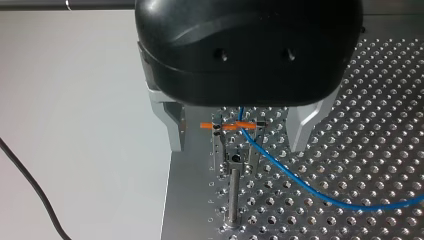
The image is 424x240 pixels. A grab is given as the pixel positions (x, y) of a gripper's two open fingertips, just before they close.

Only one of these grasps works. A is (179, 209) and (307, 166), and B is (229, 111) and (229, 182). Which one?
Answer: B

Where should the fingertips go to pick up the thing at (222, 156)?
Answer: [[169, 160], [288, 131]]

